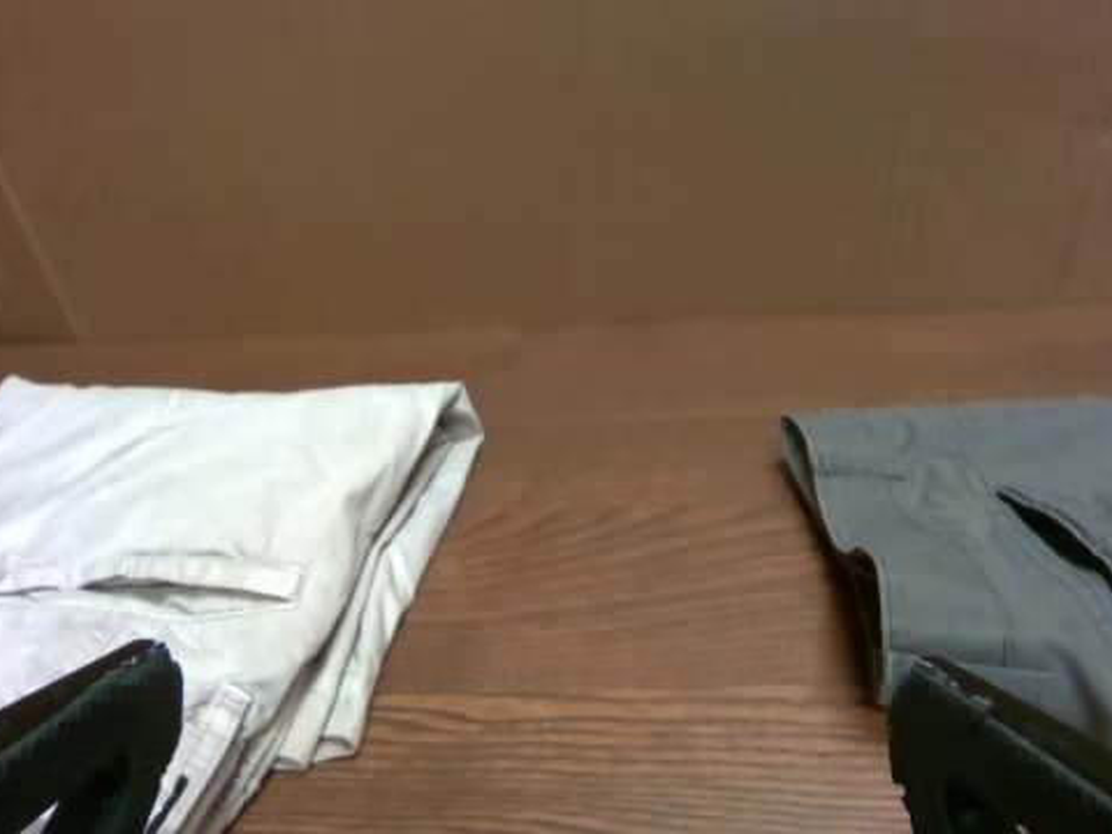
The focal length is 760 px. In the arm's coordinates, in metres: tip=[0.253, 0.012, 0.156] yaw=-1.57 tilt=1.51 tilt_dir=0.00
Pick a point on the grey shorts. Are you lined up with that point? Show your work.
Grey shorts: pixel (1052, 531)
Going straight down, the gripper lands: below the image
Gap right in the image ~ 0.210 m
Gap up in the image ~ 0.184 m
Image right, in the arm's axes = (cos(yaw), sin(yaw)) = (cos(-1.57), sin(-1.57)) = (0.001, -1.000)
Image up, in the arm's axes = (-sin(yaw), cos(yaw)) = (1.000, 0.001)
Move = gap right * image right + gap up * image up = 0.210 * (0.001, -1.000) + 0.184 * (1.000, 0.001) = (0.184, -0.210) m
Target = tip + move = (0.253, 0.012) + (0.184, -0.210) = (0.437, -0.198) m
Distance to move = sqrt(0.184**2 + (-0.210)**2) = 0.279 m
Lined up (within 0.02 m)? 0.279 >= 0.02, so no
